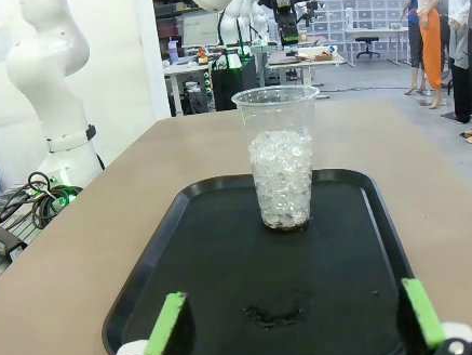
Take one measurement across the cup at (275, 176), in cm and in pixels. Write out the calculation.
Actual span ≈ 14.9 cm
Opposite edges: (275, 87), (275, 228)
Apparent span = 228 - 87 = 141 px
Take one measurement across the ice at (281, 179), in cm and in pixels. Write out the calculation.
Actual span ≈ 5.6 cm
Opposite edges: (255, 179), (310, 179)
Apparent span = 310 - 255 = 55 px
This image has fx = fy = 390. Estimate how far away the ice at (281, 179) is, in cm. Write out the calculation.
Depth = focal length · actual span / apparent span = 390 · 5.6 / 55 = 39.7 cm
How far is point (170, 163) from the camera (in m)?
0.670
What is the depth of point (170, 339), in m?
0.104
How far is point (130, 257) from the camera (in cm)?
40.6
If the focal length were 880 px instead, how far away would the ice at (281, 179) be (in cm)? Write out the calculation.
Depth = focal length · actual span / apparent span = 880 · 5.6 / 55 = 89.6 cm
